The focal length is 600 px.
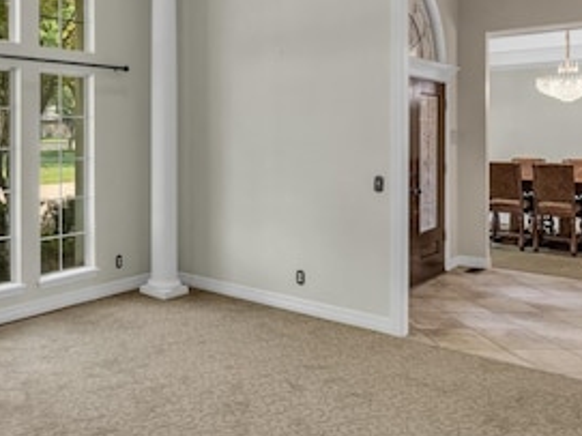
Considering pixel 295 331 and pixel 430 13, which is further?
pixel 430 13

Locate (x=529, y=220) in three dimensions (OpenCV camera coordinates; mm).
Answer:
(3128, -49, 9084)

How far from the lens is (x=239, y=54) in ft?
16.6

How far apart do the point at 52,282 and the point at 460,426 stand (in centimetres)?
305

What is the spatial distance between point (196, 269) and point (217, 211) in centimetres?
61

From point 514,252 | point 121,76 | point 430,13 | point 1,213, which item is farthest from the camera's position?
point 514,252

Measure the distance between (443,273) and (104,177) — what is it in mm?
3812

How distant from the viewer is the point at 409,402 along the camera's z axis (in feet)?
11.5

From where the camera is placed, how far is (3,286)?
4234mm

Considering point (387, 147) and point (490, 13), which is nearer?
point (387, 147)

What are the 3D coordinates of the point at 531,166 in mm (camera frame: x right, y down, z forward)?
(2957, -727, 8404)

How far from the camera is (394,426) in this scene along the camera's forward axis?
10.5ft

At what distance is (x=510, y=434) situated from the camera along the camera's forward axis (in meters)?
3.23

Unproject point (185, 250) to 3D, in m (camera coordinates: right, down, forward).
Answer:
(-1.02, 0.29, 5.61)

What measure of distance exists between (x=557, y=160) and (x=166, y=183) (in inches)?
317

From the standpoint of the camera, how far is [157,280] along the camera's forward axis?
5234mm

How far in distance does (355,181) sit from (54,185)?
240cm

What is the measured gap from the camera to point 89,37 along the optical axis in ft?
15.4

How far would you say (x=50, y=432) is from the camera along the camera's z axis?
9.21 feet

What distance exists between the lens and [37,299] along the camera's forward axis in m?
4.51

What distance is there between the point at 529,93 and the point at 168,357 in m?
9.25

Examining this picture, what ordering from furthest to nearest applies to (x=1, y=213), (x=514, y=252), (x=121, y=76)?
1. (x=514, y=252)
2. (x=121, y=76)
3. (x=1, y=213)

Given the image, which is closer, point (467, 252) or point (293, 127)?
point (293, 127)
